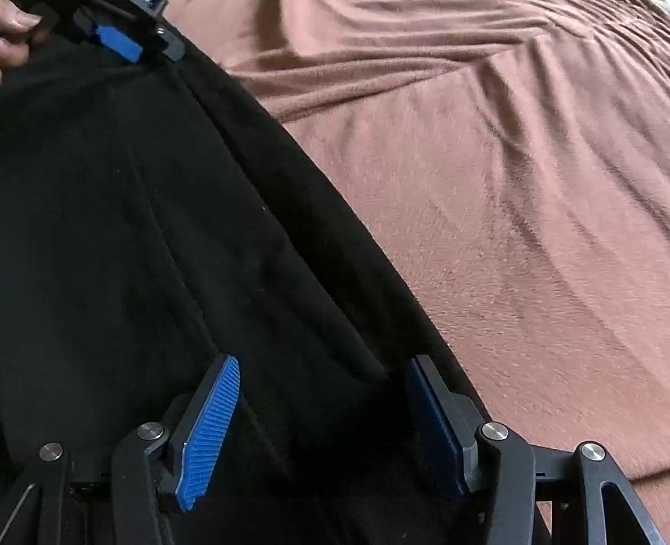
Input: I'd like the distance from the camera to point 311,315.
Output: I'd estimate 5.6 in.
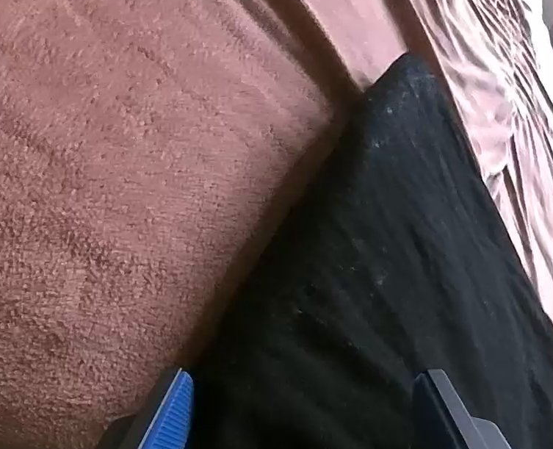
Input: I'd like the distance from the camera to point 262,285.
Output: I'd estimate 6.1 in.
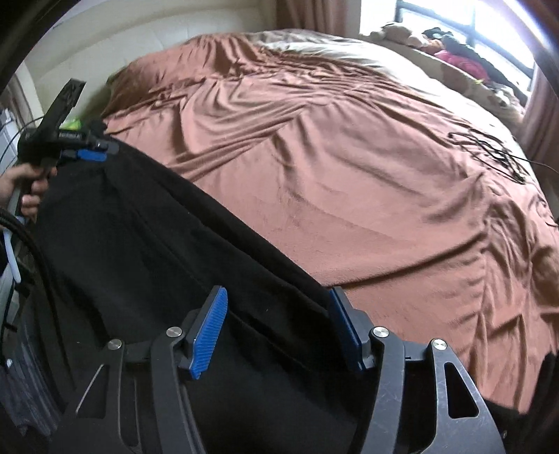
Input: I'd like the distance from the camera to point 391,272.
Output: I'd estimate 8.3 in.
